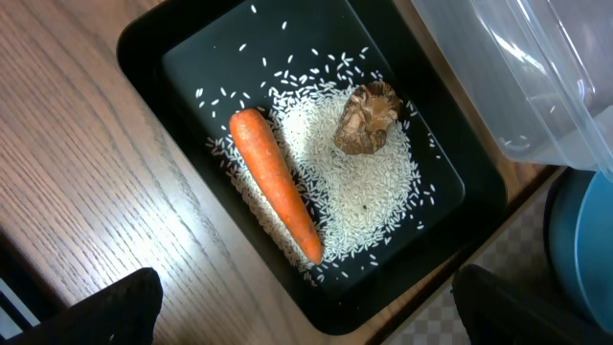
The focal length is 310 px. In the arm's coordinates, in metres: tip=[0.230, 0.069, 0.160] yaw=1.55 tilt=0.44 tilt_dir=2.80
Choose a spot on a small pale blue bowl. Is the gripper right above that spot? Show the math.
Small pale blue bowl: pixel (581, 209)
Where the gripper would land: (280, 209)
Gap right in the picture ≈ 0.242 m
Gap up in the picture ≈ -0.001 m
Picture right, in the arm's axes = (cos(yaw), sin(yaw)) = (cos(1.55), sin(1.55)) = (0.021, 1.000)
Picture up, in the arm's axes = (-sin(yaw), cos(yaw)) = (-1.000, 0.021)
Move = gap right × picture right + gap up × picture up = 0.242 × (0.021, 1.000) + (-0.001) × (-1.000, 0.021) = (0.006, 0.242) m
Goal = tip + move = (0.230, 0.069) + (0.006, 0.242) = (0.236, 0.311) m
Length of the move = √(0.006² + 0.242²) = 0.242 m
Lined up (within 0.02 m)? 0.242 ≥ 0.02, so no
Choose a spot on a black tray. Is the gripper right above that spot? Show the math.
Black tray: pixel (179, 57)
Where the gripper would land: (280, 209)
Gap right in the picture ≈ -0.078 m
Gap up in the picture ≈ 0.118 m
Picture right, in the arm's axes = (cos(yaw), sin(yaw)) = (cos(1.55), sin(1.55)) = (0.021, 1.000)
Picture up, in the arm's axes = (-sin(yaw), cos(yaw)) = (-1.000, 0.021)
Move = gap right × picture right + gap up × picture up = -0.078 × (0.021, 1.000) + 0.118 × (-1.000, 0.021) = (-0.120, -0.076) m
Goal = tip + move = (0.230, 0.069) + (-0.120, -0.076) = (0.110, -0.007) m
Length of the move = √((-0.120)² + (-0.076)²) = 0.142 m
Lined up (within 0.02 m)? 0.142 ≥ 0.02, so no
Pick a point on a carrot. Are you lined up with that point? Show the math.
Carrot: pixel (252, 133)
Where the gripper would land: (280, 209)
Gap right in the picture ≈ -0.020 m
Gap up in the picture ≈ 0.057 m
Picture right, in the arm's axes = (cos(yaw), sin(yaw)) = (cos(1.55), sin(1.55)) = (0.021, 1.000)
Picture up, in the arm's axes = (-sin(yaw), cos(yaw)) = (-1.000, 0.021)
Move = gap right × picture right + gap up × picture up = -0.020 × (0.021, 1.000) + 0.057 × (-1.000, 0.021) = (-0.057, -0.019) m
Goal = tip + move = (0.230, 0.069) + (-0.057, -0.019) = (0.173, 0.050) m
Length of the move = √((-0.057)² + (-0.019)²) = 0.060 m
Lined up (within 0.02 m)? 0.060 ≥ 0.02, so no
